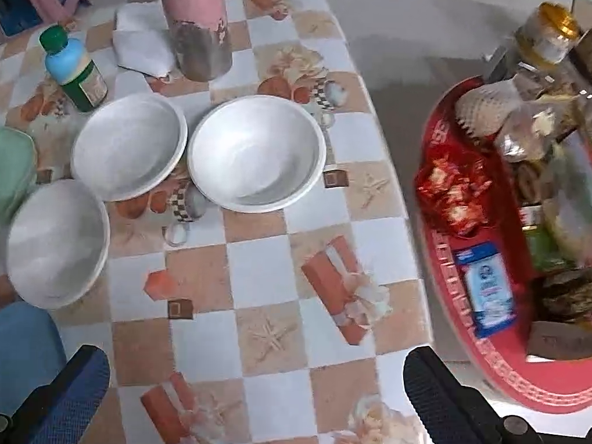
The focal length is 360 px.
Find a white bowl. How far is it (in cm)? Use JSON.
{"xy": [257, 153], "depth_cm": 36.7}
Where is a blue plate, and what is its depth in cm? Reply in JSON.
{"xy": [18, 353], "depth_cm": 31.8}
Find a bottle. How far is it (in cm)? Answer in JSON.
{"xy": [70, 64], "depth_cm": 32.0}
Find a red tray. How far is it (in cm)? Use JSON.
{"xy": [547, 387], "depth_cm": 45.1}
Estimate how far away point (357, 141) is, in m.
0.36
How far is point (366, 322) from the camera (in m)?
0.32
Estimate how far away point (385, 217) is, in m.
0.34
